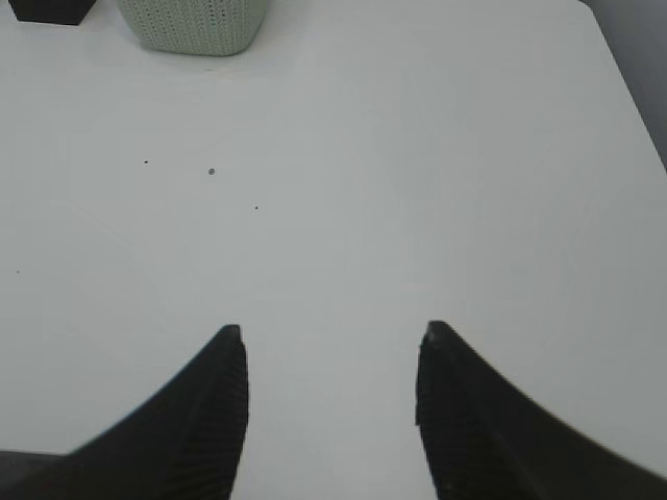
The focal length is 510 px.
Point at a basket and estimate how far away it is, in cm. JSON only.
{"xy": [183, 26], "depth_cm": 50.9}
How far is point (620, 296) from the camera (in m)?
0.39
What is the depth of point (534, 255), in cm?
40.5
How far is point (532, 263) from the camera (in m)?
0.40
